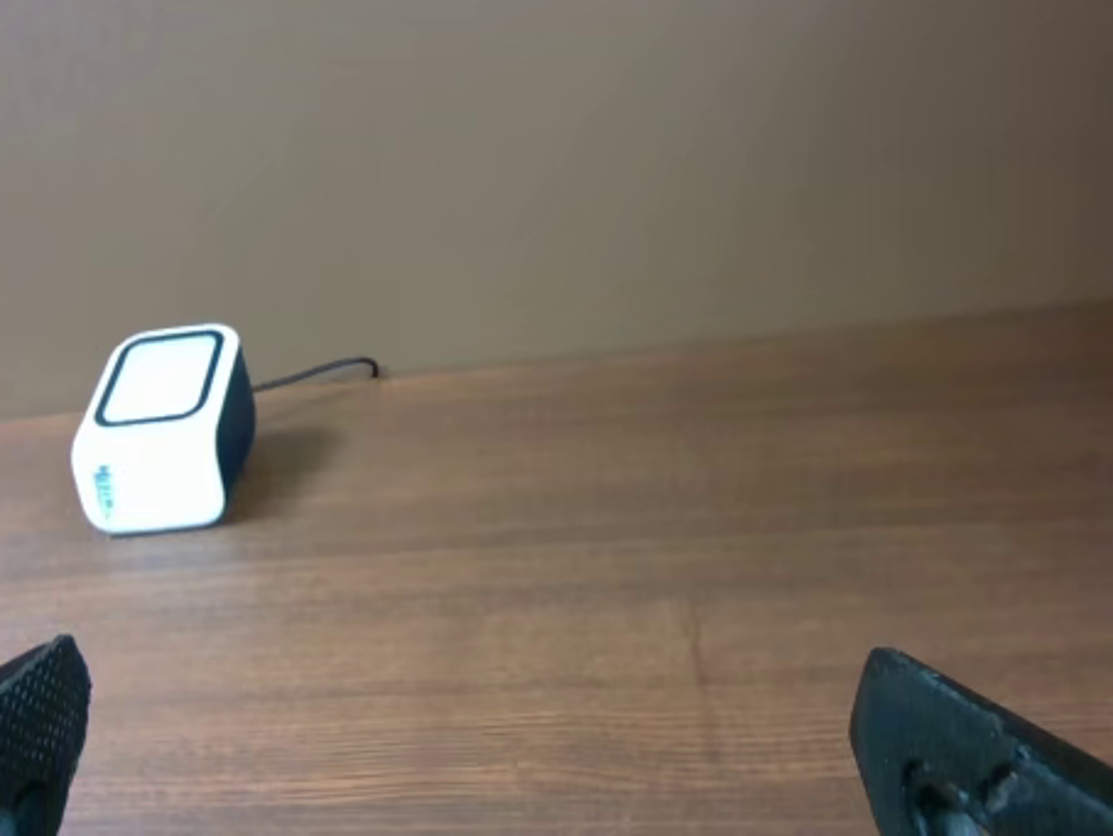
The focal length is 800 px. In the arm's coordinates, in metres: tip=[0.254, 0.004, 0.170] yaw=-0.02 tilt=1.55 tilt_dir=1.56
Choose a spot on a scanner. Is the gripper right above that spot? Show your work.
Scanner: pixel (160, 427)
Spot straight below the gripper: below the image
Error right in the image ≈ -0.201 m
Error up in the image ≈ 0.335 m
Image right, in the arm's axes = (cos(yaw), sin(yaw)) = (cos(-0.02), sin(-0.02)) = (1.000, -0.020)
Image up, in the arm's axes = (-sin(yaw), cos(yaw)) = (0.020, 1.000)
Move = error right × image right + error up × image up = -0.201 × (1.000, -0.020) + 0.335 × (0.020, 1.000) = (-0.194, 0.339) m
Goal = tip + move = (0.254, 0.004) + (-0.194, 0.339) = (0.060, 0.343) m
Distance to move = √((-0.194)² + 0.339²) = 0.391 m
Lined up (within 0.02 m)? 0.391 ≥ 0.02, so no
